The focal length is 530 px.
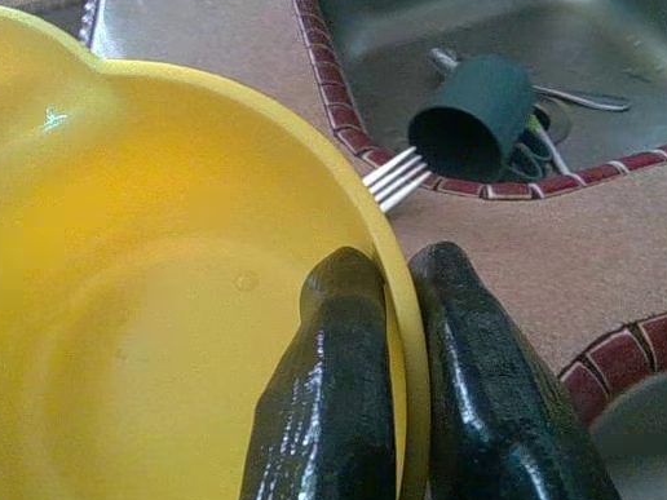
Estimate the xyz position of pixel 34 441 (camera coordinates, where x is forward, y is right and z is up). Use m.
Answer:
(0.136, -0.076, -0.049)

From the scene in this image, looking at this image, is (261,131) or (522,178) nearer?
(261,131)

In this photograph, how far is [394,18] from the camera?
1.768 feet

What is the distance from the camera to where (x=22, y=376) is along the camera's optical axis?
5.42 inches

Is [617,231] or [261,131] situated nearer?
[261,131]

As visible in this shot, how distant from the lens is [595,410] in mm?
169

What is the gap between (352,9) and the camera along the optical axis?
20.66 inches

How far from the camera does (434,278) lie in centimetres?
7.9

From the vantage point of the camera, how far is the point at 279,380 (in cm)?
6.6

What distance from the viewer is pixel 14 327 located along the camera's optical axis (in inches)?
5.44

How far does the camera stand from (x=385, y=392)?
0.202 feet

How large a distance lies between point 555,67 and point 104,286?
48.8 cm

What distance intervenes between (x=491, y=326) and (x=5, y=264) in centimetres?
12.5

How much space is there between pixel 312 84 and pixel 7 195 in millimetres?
185

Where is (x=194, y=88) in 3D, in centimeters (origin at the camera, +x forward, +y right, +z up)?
(9.0, -2.4, 2.8)

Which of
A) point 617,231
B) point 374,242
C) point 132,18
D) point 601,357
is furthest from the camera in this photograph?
point 132,18

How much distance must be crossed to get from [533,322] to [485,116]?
0.762ft

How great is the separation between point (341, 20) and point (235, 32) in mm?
231

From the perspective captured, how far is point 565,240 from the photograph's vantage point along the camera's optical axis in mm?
199

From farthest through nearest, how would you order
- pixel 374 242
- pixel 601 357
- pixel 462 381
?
pixel 601 357 → pixel 374 242 → pixel 462 381

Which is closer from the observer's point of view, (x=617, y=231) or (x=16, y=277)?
(x=16, y=277)

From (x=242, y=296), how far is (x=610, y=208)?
154 millimetres

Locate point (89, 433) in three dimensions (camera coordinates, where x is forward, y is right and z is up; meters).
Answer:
(0.137, -0.063, -0.047)
